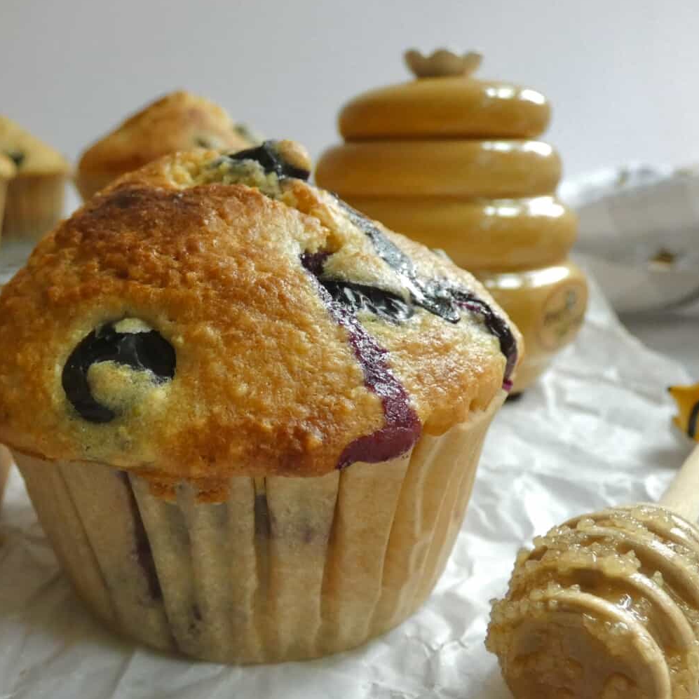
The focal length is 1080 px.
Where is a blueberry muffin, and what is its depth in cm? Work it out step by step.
Pixel: (242, 406)
Endpoints: (27, 268), (452, 541)
Size in pixels = sqrt((452 - 27)^2 + (541 - 268)^2) = 505 px
True size ≈ 7.0 cm
Depth = focal length * true size / size in pixels = 1080 * 7.0 / 505 = 15.0 cm
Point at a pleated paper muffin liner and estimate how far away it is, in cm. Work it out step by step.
Pixel: (261, 550)
Endpoints: (64, 567), (455, 533)
Size in pixels = sqrt((455 - 64)^2 + (567 - 533)^2) = 392 px
True size ≈ 5.6 cm
Depth = focal length * true size / size in pixels = 1080 * 5.6 / 392 = 15.4 cm
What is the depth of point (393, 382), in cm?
14.1
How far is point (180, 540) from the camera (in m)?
0.151
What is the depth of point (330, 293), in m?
0.148
